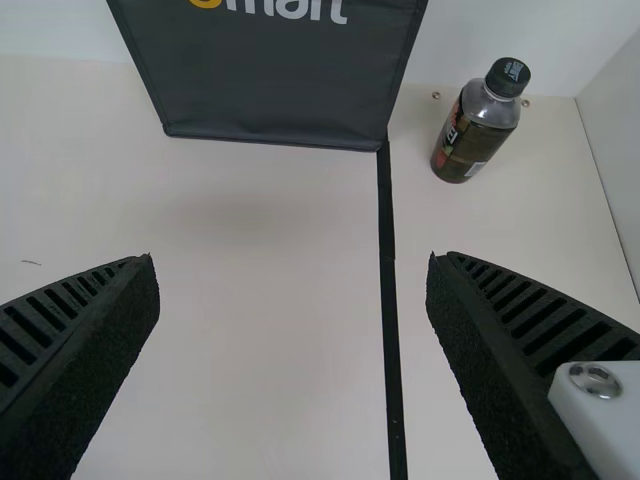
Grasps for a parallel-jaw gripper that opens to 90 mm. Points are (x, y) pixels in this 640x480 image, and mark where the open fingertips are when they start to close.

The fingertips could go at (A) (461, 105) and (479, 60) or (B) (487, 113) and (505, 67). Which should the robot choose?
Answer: B

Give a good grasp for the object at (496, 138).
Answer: [[460, 78], [534, 113]]

